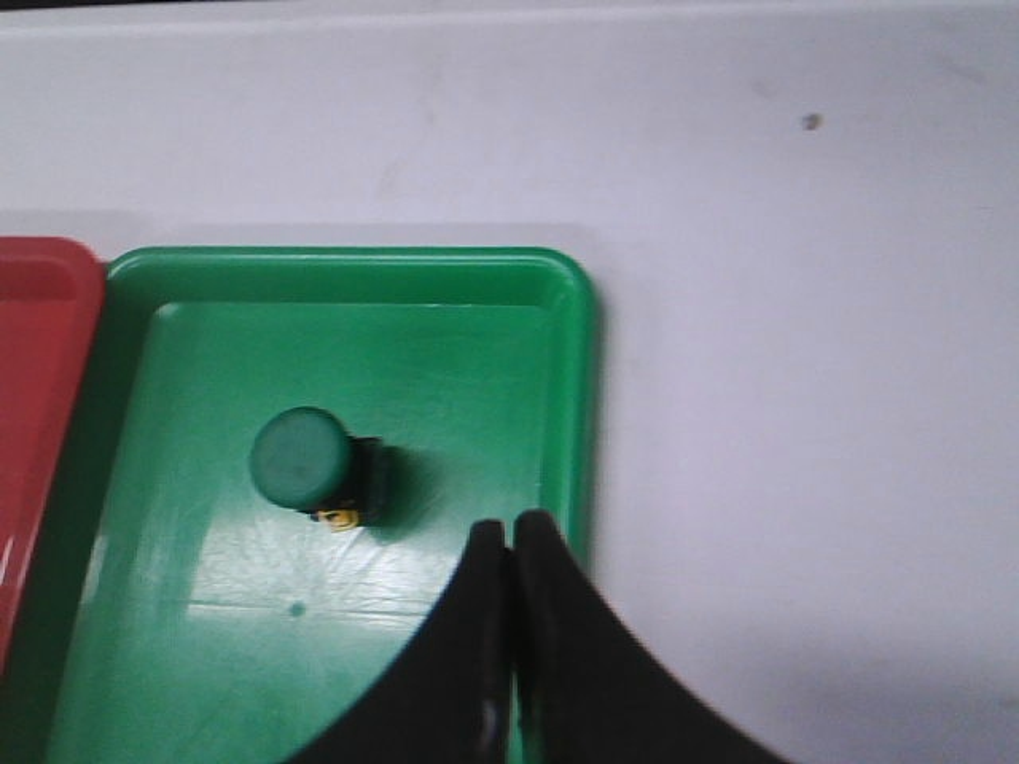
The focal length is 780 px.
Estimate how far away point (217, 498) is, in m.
0.37
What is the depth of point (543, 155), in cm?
41.7
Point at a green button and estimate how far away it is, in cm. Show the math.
Pixel: (303, 449)
Endpoints: (263, 494), (336, 421)
Size in pixels = √((336 - 263)² + (494 - 421)²) = 103 px
Real size ≈ 3.8 cm
Distance from the camera = focal length × real size / size in pixels = 780 × 3.8 / 103 = 28.8 cm
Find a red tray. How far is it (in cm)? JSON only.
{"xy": [51, 277], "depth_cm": 41.2}
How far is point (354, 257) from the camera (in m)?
0.38
